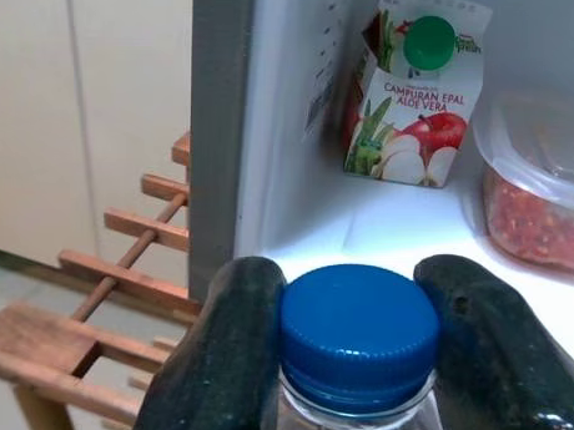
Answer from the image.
The spot at pixel (100, 79) has a depth from the camera of 73.1 cm.
From the lens, the spot at pixel (439, 110) is about 29.5 cm away.
The photo places the spot at pixel (379, 233) at a depth of 28.3 cm.
Depth comparison of the spot at pixel (206, 138) and the spot at pixel (330, 328): the farther is the spot at pixel (206, 138).
The distance of the spot at pixel (379, 233) from the spot at pixel (206, 138) is about 12.2 cm.
